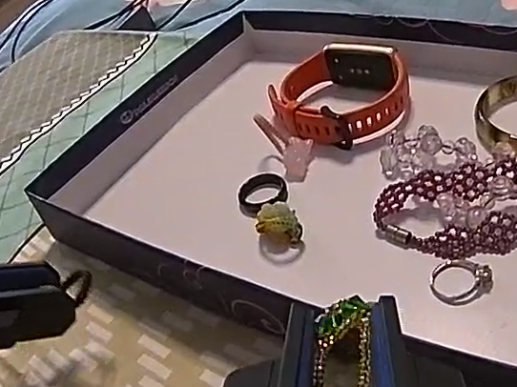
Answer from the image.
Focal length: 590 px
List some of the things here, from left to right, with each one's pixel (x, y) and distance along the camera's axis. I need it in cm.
pink hair clip: [295, 152]; 27.4 cm
orange smartwatch: [382, 70]; 30.1 cm

